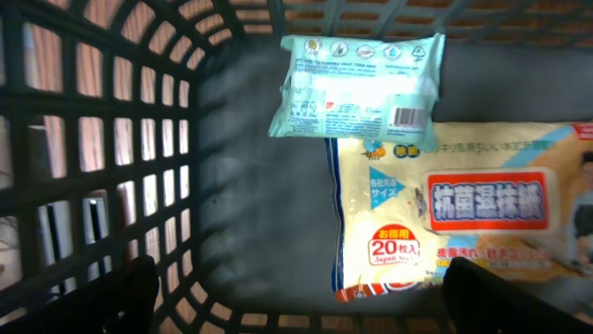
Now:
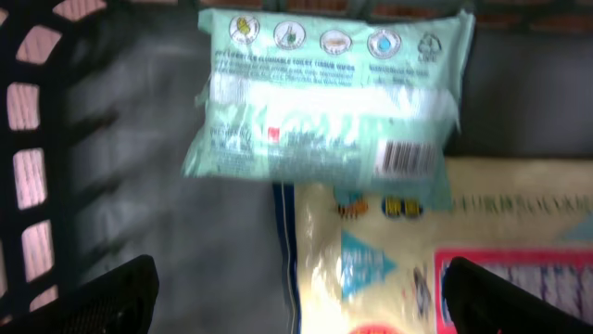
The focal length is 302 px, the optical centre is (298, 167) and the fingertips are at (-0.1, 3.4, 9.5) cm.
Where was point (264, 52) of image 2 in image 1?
[324, 59]
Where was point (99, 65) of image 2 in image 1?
[217, 71]
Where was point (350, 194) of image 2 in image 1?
[374, 145]
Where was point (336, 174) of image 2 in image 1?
[366, 129]
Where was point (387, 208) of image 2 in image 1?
[397, 152]
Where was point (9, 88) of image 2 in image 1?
[180, 83]
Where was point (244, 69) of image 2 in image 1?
[313, 68]
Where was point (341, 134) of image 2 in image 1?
[369, 104]
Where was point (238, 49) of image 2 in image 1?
[309, 57]
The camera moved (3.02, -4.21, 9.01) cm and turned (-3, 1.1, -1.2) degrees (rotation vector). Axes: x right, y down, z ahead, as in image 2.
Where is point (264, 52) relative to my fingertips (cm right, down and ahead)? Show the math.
In image 1: (324, 59)
Lens distortion: small
With the camera's turn undone = (324, 59) rotated by (3, -1.1, 1.2) degrees = (321, 42)
Parallax in x = 321 - 264 = 57 px
Pixels from centre = 321 - 298 = 23 px
Depth = (focal length * move right - pixels from centre * move ahead) / parallax = (302 * 3.02 - 23 * 9.01) / 57 = (912.04 - 207.23) / 57 = 704.81 / 57 = 12.4 cm
Right of the camera = (x - centre x) * depth / focal length = (264 - 298) * 12.4 / 302 = -1.4 cm
Down from the camera = (y - centre y) * depth / focal length = (52 - 167) * 12.4 / 302 = -4.7 cm
From the fingertips = (right, down, depth) - fingertips = (-1.4, -4.7, 12.4) - (-0.1, 3.4, 9.5) = (-1.3, -8.1, 2.9) cm
If I closed now, would that point be between the fingertips? no
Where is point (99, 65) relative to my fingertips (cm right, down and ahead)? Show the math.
In image 1: (217, 71)
Lens distortion: small
With the camera's turn undone = (217, 71) rotated by (3, -1.1, 1.2) degrees = (211, 51)
Parallax in x = 211 - 99 = 112 px
Pixels from centre = 211 - 298 = -87 px
Depth = (focal length * move right - pixels from centre * move ahead) / parallax = (302 * 3.02 - (-87) * 9.01) / 112 = (912.04 - (-783.87)) / 112 = 1695.91 / 112 = 15.1 cm
Right of the camera: about -10.1 cm
Down from the camera: about -5.2 cm
From the fingertips = (right, down, depth) - fingertips = (-10.1, -5.2, 15.1) - (-0.1, 3.4, 9.5) = (-10.0, -8.6, 5.6) cm
If I closed now, would that point be between the fingertips? no
